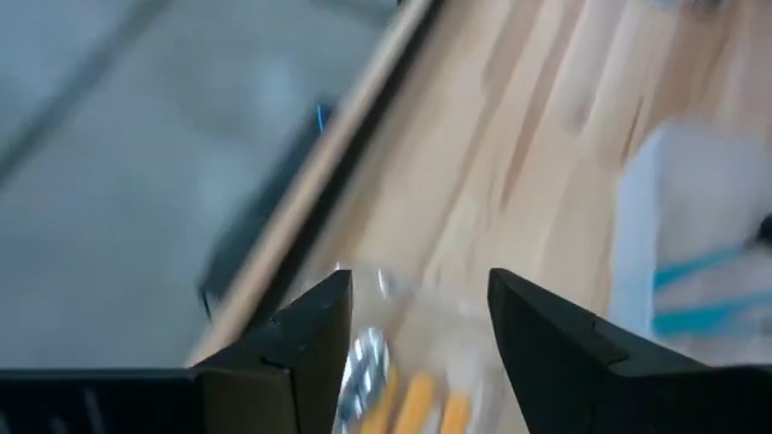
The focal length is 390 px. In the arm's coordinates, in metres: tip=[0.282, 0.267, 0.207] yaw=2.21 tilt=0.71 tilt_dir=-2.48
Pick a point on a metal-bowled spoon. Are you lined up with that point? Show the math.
Metal-bowled spoon: at (366, 371)
Going straight down, the gripper lands at: (408, 340)
Offset right in the image ≈ -0.033 m
Offset up in the image ≈ -0.025 m
Image right, in the arm's axes = (cos(yaw), sin(yaw)) = (cos(2.21), sin(2.21)) = (-0.597, 0.803)
Image up, in the arm's axes = (-sin(yaw), cos(yaw)) = (-0.803, -0.597)
Move = offset right · image right + offset up · image up = -0.033 · (-0.597, 0.803) + (-0.025) · (-0.803, -0.597) = (0.040, -0.012) m
Goal = tip + move = (0.282, 0.267) + (0.040, -0.012) = (0.322, 0.255) m
Distance to move = √(0.040² + (-0.012)²) = 0.042 m
Lined up (within 0.02 m)? 0.042 ≥ 0.02, so no
